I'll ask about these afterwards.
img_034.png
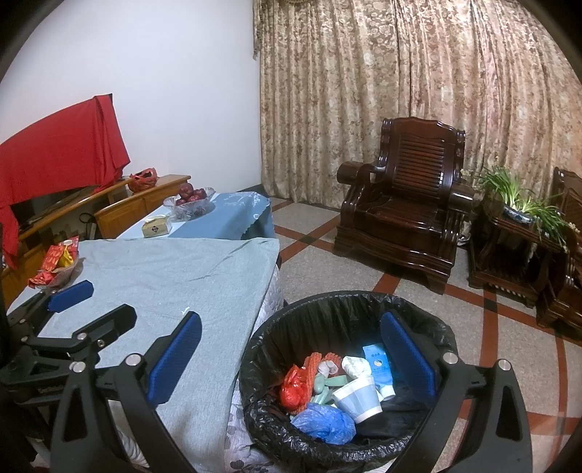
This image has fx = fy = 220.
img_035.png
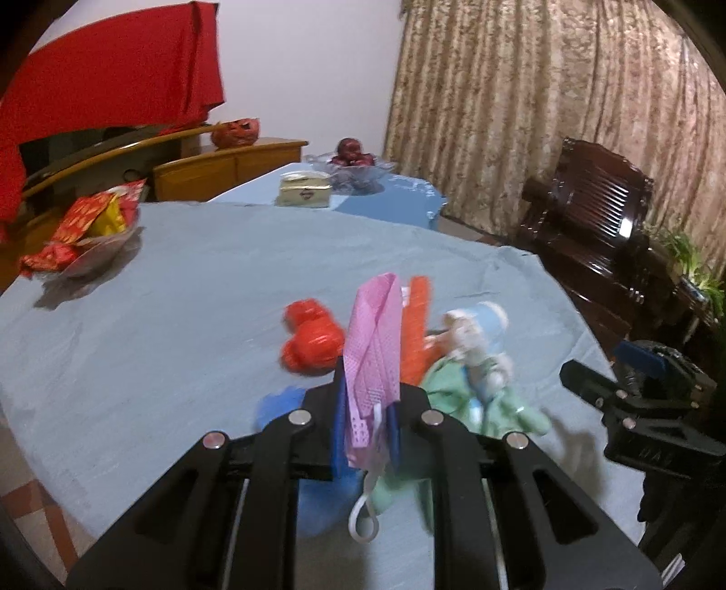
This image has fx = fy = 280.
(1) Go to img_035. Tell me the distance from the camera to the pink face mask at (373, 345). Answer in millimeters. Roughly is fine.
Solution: 112 mm from the camera.
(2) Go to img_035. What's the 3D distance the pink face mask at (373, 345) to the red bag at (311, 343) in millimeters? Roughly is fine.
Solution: I'd say 132 mm.
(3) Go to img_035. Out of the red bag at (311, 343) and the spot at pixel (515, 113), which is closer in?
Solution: The red bag at (311, 343), I think.
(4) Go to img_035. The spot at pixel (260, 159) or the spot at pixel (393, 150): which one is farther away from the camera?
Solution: That's the spot at pixel (393, 150).
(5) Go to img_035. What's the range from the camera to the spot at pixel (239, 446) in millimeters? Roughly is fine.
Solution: I'd estimate 69 mm.
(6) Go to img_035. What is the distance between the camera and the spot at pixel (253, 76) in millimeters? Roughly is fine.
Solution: 1179 mm or so.
